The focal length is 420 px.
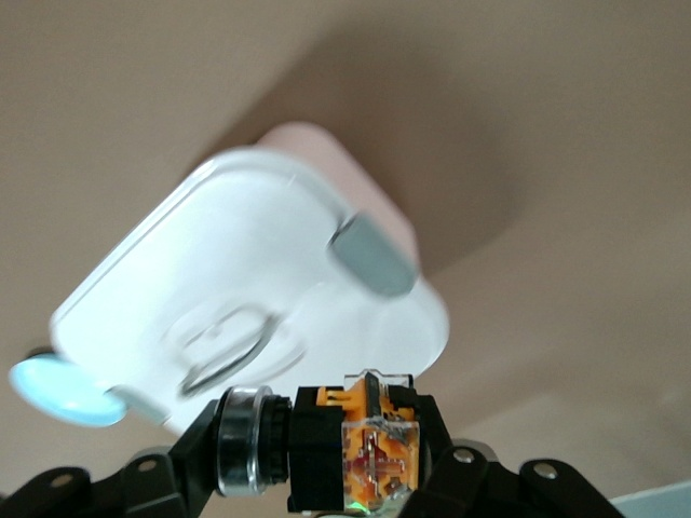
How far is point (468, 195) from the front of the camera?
1.358ft

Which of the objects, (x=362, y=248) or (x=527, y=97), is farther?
(x=527, y=97)

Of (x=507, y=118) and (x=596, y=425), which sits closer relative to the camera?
(x=507, y=118)

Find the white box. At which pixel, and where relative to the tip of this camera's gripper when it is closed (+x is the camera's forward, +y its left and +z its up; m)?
[248,303], offset (0.155, 0.065, 0.027)

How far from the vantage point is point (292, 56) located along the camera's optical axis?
1.165 ft

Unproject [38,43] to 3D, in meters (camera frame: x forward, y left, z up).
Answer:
(0.371, 0.277, 0.194)

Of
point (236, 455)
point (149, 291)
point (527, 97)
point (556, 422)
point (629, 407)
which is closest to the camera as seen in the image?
point (236, 455)

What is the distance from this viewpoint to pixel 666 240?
1.363 feet

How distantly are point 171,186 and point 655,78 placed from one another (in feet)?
1.493

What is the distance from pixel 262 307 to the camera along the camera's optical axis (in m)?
0.319

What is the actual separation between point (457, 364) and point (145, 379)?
1.245ft

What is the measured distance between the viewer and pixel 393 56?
34.6 cm

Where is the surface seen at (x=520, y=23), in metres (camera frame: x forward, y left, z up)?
(0.321, -0.134, 0.184)

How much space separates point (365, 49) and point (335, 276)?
19.6 cm

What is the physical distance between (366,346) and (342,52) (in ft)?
0.802

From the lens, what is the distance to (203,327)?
342 mm

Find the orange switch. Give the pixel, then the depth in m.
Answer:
[360,442], 0.128 m

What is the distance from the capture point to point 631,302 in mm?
465

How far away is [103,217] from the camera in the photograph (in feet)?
1.573
